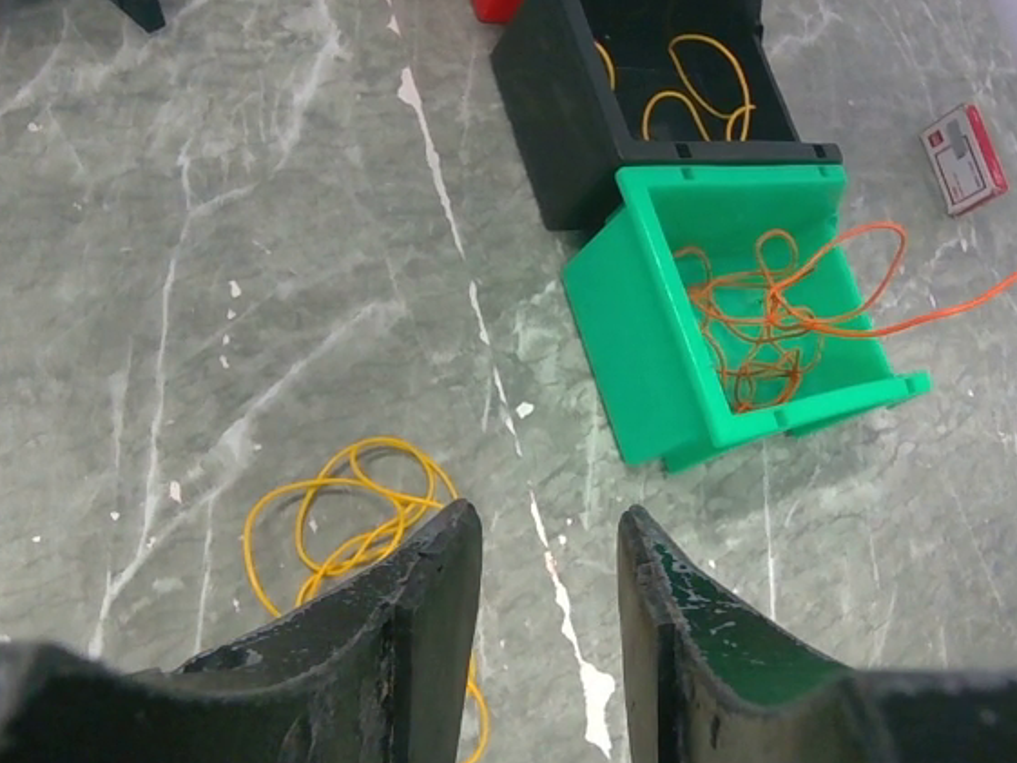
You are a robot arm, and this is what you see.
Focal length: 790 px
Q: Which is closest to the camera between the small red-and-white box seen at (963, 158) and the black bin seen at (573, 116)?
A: the black bin
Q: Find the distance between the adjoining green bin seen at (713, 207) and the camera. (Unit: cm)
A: 35.9cm
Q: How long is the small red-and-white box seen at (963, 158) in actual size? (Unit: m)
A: 0.070m
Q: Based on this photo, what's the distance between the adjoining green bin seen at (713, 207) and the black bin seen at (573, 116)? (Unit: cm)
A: 7.5cm
